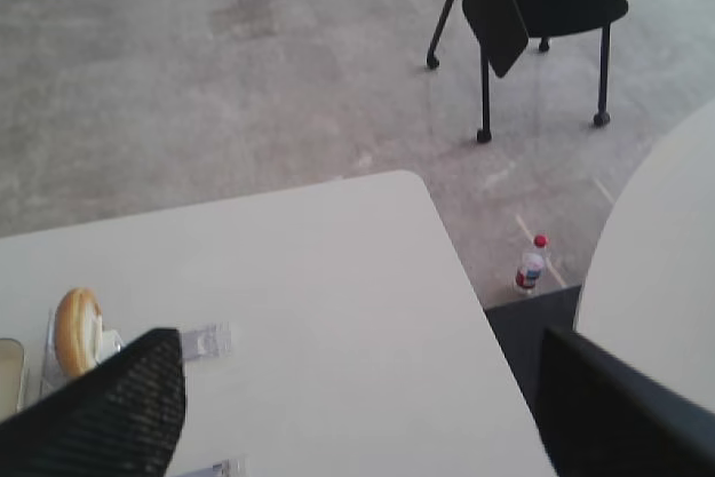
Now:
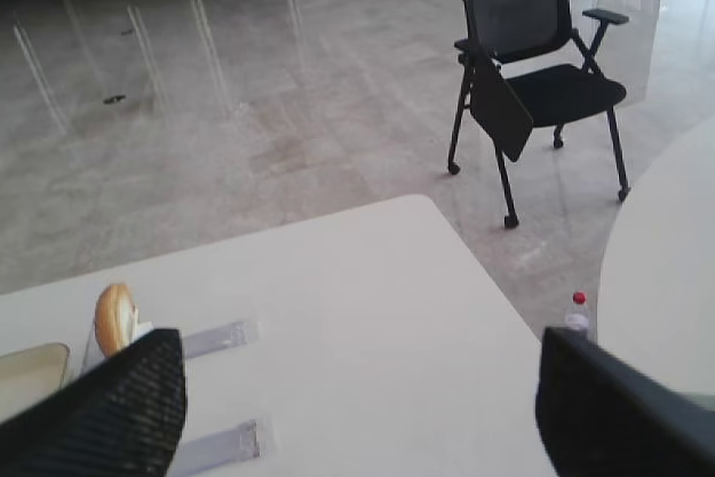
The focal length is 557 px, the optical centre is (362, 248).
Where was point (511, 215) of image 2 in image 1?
[485, 129]
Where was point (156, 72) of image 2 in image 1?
out of view
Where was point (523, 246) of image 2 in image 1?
[492, 165]
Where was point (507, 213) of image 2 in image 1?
[481, 126]
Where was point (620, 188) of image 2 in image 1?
[597, 111]
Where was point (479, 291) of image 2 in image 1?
[465, 319]
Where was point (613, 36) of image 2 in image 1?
out of view
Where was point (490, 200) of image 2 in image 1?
[465, 106]
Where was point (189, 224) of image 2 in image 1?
[140, 90]
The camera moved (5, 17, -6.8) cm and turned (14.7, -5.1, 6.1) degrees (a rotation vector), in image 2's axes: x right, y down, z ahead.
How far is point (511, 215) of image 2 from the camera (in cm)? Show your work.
Same point in image 1: (485, 129)
Lens distortion: small
Corrected for the turn = (485, 129) rotated by (-14.7, 5.1, -6.1) degrees = (529, 258)
Disparity in y = 258 − 215 = 43 px
Pixels from centre = 258 − 248 = 10 px
Depth = (focal length × move down − pixels from centre × move ahead) / disparity = (557 × 17 − 10 × (-6.8)) / 43 = (9469 − (-68)) / 43 = 9537 / 43 = 221.8 cm
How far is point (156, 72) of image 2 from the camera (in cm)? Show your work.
Same point in image 1: out of view, so can't triangulate
Depth ≈ 464.9 cm
